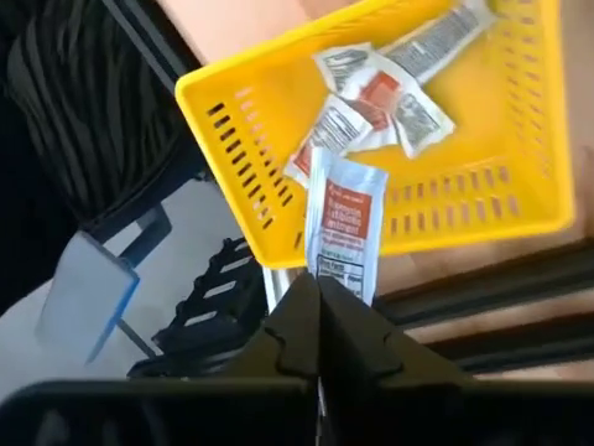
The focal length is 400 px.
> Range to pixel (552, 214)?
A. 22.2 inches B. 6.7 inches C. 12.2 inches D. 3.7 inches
B.
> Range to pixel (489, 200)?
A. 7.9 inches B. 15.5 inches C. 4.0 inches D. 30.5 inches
A.
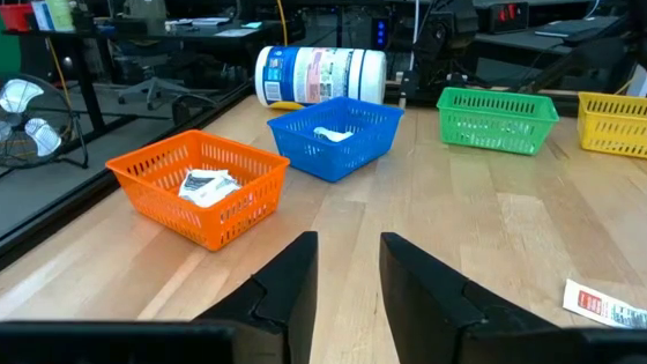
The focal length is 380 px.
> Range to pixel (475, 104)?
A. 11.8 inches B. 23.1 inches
B.
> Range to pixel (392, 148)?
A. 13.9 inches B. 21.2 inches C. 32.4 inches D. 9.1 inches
B.
